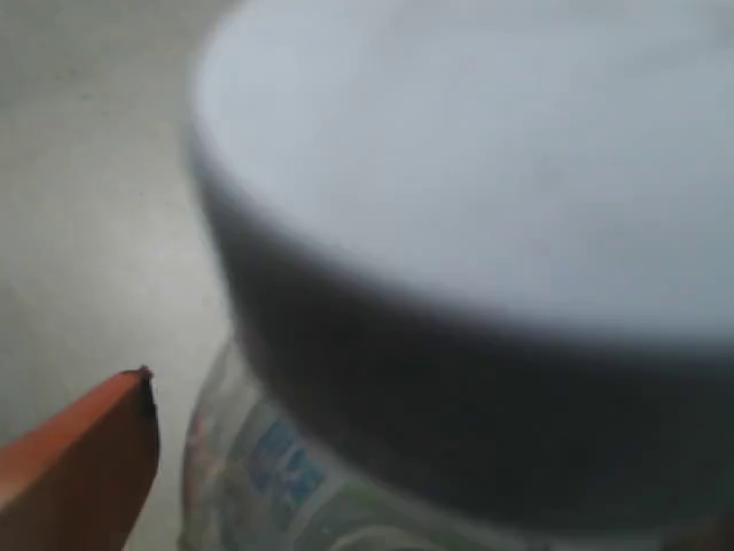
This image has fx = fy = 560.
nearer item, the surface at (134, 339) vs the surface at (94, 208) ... The surface at (134, 339).
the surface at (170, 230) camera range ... 30.7 cm.
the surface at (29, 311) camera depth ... 27.2 cm.
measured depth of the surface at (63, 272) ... 28.7 cm.
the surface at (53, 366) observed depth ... 25.5 cm.
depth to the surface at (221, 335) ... 26.7 cm.
